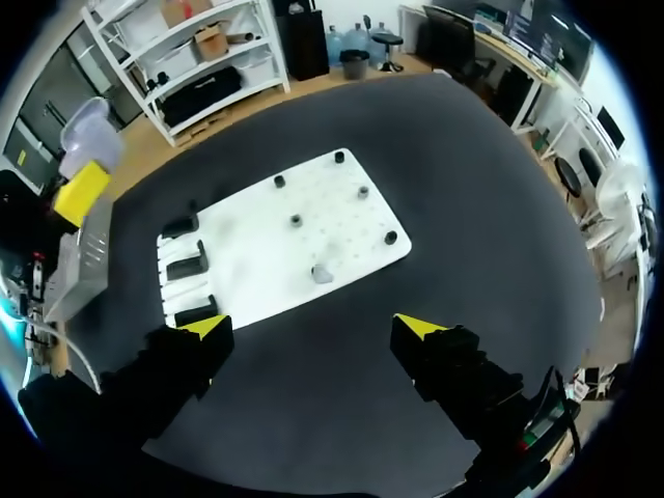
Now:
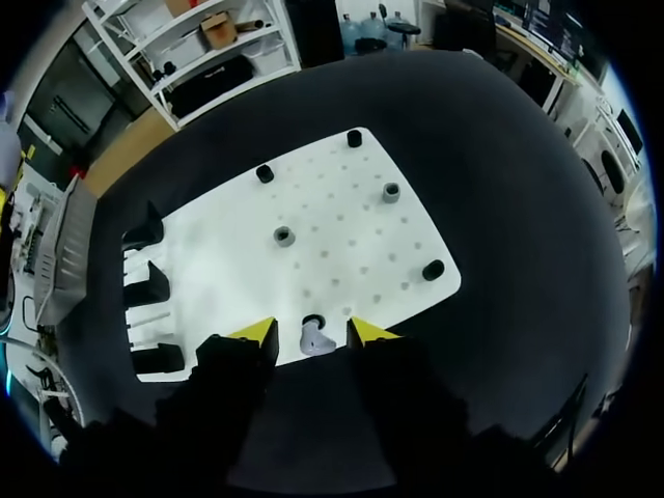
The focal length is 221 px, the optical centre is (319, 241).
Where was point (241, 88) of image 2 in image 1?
[230, 99]
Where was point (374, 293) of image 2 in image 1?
[354, 253]
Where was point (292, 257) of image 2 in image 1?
[301, 234]
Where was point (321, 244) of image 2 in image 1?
[320, 225]
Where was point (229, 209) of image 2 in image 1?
[254, 205]
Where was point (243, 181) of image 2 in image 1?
[262, 186]
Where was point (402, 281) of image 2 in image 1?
[371, 245]
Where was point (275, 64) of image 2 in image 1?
[263, 76]
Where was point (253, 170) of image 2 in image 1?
[270, 179]
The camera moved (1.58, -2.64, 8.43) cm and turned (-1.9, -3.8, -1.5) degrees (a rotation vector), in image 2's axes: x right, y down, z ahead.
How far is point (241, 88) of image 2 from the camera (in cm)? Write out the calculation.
In image 1: (230, 99)
Lens distortion: too large to triangulate
Estimated depth ≈ 137.9 cm
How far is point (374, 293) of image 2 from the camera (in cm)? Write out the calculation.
In image 1: (354, 253)
Lens distortion: small
Without the rotation = (354, 253) rotated by (1.9, 3.8, 1.5) degrees = (369, 247)
Parallax in y = 247 − 293 = -46 px
Pixels from centre = 247 − 241 = 6 px
Depth = (focal length × move down − pixels from centre × move ahead) ÷ parallax = (221 × (-2.64) − 6 × 8.43) ÷ (-46) = (-583.44 − 50.58) ÷ (-46) = -634.02 ÷ (-46) = 13.8 cm
